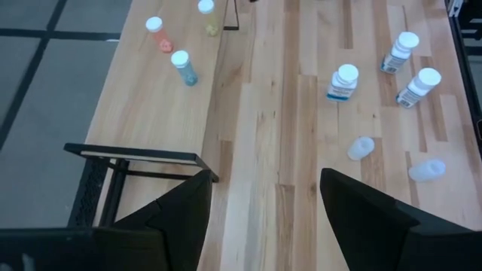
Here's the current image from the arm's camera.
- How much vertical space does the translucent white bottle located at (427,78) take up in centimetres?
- Approx. 8.5 cm
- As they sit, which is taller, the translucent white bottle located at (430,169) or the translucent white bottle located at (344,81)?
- The translucent white bottle located at (344,81)
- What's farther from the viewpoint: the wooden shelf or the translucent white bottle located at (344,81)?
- The translucent white bottle
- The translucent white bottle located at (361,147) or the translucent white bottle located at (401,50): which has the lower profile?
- The translucent white bottle located at (361,147)
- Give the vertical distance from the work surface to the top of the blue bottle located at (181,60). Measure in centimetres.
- Approx. 20.9 cm
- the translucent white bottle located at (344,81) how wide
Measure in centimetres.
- Approx. 5.1 cm
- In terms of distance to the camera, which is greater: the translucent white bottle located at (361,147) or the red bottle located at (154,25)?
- The translucent white bottle
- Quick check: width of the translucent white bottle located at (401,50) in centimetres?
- Approx. 3.9 cm
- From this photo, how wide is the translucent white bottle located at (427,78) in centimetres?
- Approx. 3.6 cm
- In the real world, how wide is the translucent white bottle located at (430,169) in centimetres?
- Approx. 3.5 cm
